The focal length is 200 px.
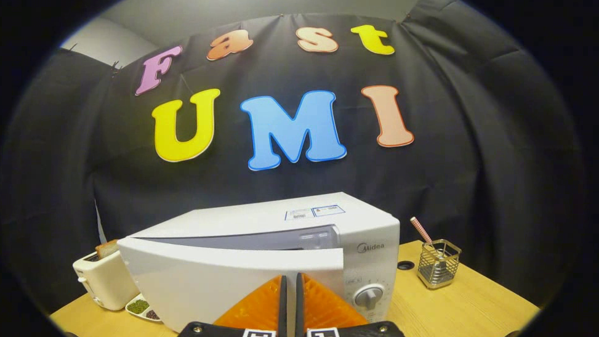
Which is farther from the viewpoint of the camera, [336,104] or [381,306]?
[336,104]

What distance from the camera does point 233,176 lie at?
667 millimetres

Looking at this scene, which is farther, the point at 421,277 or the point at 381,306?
the point at 421,277

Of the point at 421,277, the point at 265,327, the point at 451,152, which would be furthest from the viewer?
the point at 451,152

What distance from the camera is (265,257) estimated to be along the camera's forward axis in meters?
0.154

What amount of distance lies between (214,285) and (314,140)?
0.589 metres

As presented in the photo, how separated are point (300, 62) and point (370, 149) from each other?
19.13 inches

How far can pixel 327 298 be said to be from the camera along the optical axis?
94mm

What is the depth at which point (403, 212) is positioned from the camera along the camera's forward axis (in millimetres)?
630

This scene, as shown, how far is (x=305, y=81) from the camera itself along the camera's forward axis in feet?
2.312

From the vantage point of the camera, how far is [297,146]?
0.671 metres

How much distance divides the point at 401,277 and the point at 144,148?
1042 mm

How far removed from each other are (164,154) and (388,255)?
32.25 inches

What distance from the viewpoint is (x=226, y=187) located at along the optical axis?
66.3 cm

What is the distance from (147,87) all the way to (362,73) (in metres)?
0.994

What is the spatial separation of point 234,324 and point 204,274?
0.346ft

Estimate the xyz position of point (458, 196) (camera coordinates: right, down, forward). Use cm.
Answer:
(60.8, 9.1, 59.3)

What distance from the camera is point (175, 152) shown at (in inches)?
26.55

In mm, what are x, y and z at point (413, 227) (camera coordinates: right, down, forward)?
(418, 229, 621)

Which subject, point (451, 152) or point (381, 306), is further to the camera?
point (451, 152)

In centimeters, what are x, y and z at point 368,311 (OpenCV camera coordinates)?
(9.6, 21.1, 19.0)

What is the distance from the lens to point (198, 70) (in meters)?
0.726

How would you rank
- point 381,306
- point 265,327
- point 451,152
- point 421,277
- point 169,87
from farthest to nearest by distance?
point 169,87
point 451,152
point 421,277
point 381,306
point 265,327
